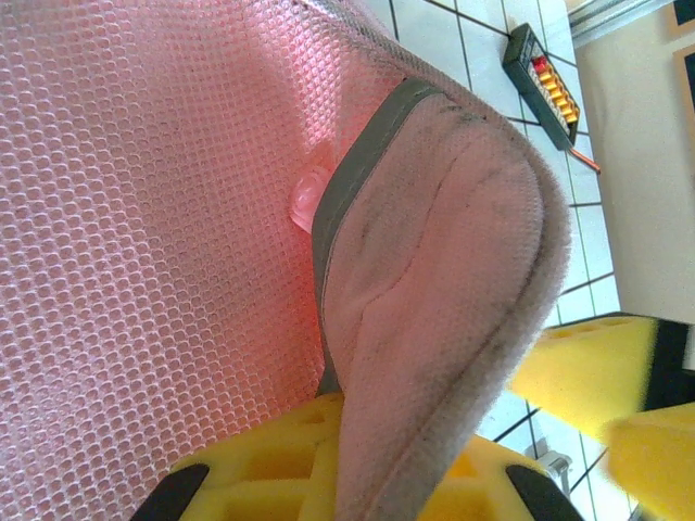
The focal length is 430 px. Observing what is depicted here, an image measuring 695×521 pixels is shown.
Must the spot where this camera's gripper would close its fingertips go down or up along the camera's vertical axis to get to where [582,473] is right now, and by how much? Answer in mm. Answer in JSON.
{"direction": "down", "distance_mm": 200}

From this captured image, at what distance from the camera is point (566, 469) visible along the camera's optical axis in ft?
1.306

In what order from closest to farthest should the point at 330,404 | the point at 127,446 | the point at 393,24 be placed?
the point at 330,404 → the point at 127,446 → the point at 393,24

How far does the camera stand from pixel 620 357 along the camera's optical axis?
16.8 cm

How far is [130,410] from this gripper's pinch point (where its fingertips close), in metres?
0.088

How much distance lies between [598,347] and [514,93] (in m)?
0.391

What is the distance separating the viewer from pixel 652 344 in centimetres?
16.9

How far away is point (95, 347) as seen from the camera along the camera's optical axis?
0.140 metres

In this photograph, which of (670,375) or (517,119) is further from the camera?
(517,119)

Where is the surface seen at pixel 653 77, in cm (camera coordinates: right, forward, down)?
(43.8, 60.6, -26.4)

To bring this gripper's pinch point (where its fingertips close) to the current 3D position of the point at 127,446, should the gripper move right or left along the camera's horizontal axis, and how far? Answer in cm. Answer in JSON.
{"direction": "left", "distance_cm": 7.2}

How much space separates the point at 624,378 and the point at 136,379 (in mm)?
183

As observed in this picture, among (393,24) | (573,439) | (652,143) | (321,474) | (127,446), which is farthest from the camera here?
(652,143)

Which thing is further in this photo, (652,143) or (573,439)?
(652,143)

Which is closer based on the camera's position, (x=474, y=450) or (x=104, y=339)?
(x=474, y=450)

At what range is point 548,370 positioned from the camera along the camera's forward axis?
169 mm

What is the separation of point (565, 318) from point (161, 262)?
1.549ft

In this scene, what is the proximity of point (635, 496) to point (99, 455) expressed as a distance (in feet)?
0.482

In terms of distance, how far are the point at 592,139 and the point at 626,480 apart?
2.279ft

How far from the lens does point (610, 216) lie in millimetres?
652

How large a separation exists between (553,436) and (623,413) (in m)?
0.316

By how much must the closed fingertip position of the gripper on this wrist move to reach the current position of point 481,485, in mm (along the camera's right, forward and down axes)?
(18, -34, -3)

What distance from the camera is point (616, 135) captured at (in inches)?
25.23

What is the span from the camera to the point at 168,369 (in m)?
0.149

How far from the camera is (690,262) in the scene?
0.591 m

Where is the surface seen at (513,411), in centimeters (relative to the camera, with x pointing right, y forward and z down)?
(15.6, 39.8, 13.9)

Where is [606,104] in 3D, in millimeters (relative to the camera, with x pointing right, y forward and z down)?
(397, 647, -241)
